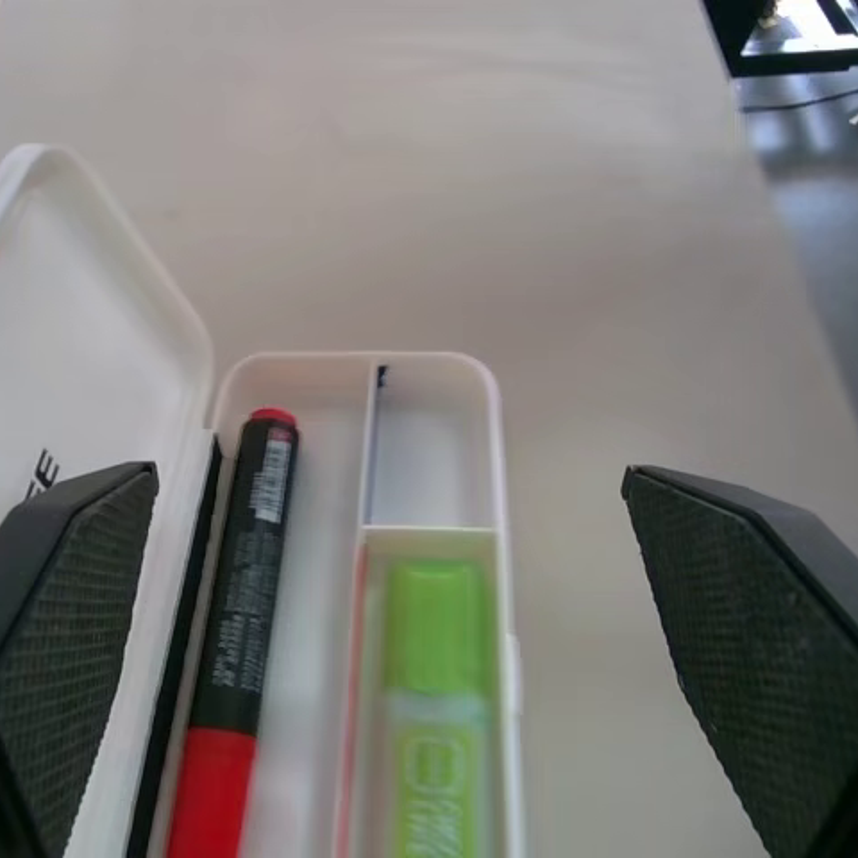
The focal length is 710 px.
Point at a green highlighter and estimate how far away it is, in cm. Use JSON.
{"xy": [438, 624], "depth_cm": 18.0}
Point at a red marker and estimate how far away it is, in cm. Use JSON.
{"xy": [218, 751], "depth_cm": 16.5}
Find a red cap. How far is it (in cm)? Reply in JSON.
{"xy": [279, 415], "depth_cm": 21.2}
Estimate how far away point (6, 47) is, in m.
0.383
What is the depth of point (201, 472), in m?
0.210
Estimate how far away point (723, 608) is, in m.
0.078
